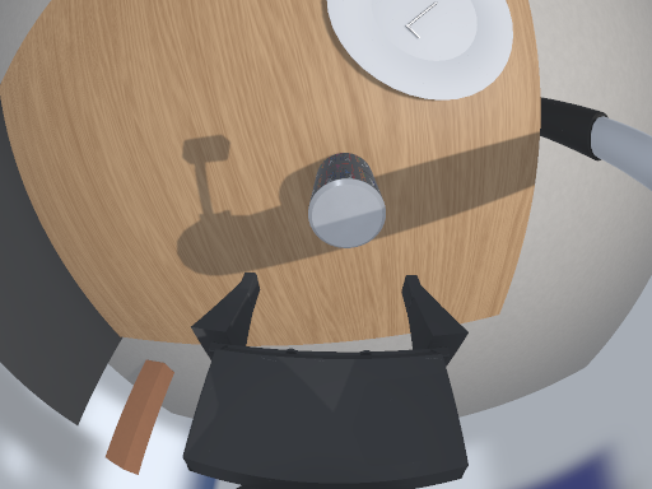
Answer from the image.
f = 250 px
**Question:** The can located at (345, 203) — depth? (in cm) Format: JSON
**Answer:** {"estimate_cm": 22.6}

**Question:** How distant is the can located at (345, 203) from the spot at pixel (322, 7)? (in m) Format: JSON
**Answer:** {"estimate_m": 0.238}

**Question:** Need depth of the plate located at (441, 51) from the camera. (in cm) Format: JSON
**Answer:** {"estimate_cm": 21.8}

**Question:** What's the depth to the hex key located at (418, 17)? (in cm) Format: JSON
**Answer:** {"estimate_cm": 19.5}

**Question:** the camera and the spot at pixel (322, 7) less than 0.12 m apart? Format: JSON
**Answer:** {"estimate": false}

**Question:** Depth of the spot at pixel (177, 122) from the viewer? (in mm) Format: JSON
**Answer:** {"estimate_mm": 282}

